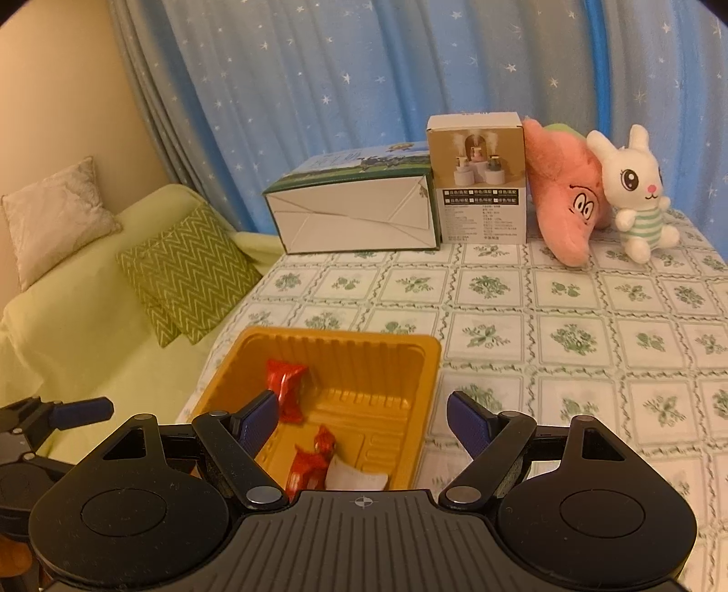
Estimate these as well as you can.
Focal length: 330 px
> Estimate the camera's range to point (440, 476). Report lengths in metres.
Approx. 0.260 m.
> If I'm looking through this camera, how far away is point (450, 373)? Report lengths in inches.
Approx. 13.2 in.
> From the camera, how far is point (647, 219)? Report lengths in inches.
Approx. 13.1 in.
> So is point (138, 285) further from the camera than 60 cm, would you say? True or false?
True.
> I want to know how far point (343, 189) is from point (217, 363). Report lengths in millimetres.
Approx. 305 mm.
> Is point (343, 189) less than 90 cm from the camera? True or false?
True.
